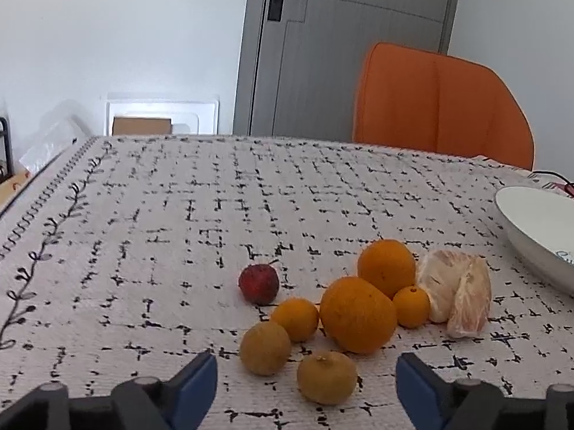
To wedge a folded napkin into the gap between the red fruit @ column 258, row 283 and the tiny mandarin @ column 411, row 305, which side of the red fruit @ column 258, row 283 should it go against, from the camera's view: left or right?
right
A tray lid slides in from the camera's right side. Which is hidden first: the tiny mandarin @ column 411, row 305 or the small mandarin @ column 294, row 318?
the tiny mandarin
Does a tool sliding straight from the large orange @ column 358, row 314 to the red fruit @ column 258, row 283 move toward the image's left edge?
yes
